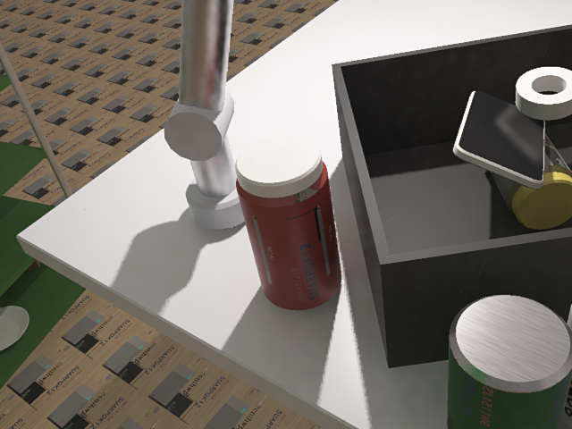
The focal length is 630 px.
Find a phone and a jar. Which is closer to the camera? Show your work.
Phone: at (502, 140), depth ≈ 54.6 cm
Jar: at (290, 220), depth ≈ 49.5 cm
Comparison: 49.5 < 54.6
Answer: jar
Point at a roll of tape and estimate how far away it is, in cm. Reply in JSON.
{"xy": [545, 103], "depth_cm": 59.0}
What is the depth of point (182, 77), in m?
0.577
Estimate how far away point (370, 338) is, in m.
0.536
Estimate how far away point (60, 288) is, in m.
1.593
